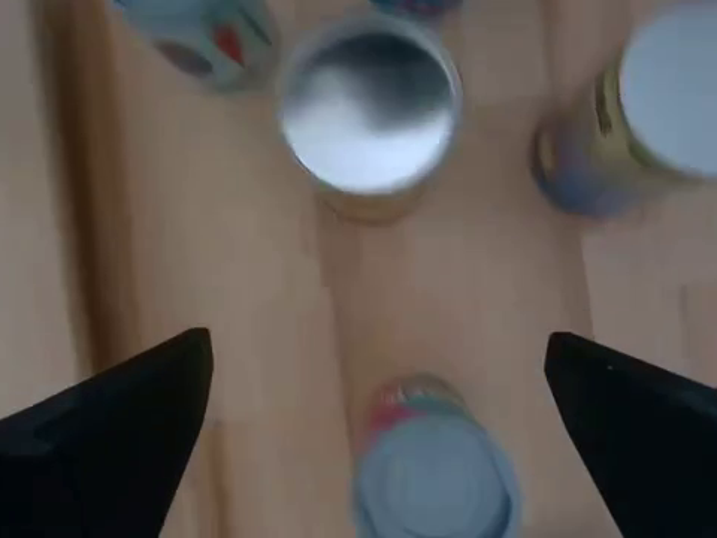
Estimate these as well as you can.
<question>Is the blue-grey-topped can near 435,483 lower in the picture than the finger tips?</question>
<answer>Yes</answer>
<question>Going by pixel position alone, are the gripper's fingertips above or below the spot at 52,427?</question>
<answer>Above</answer>
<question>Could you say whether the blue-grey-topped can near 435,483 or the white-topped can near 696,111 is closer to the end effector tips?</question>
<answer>The blue-grey-topped can</answer>
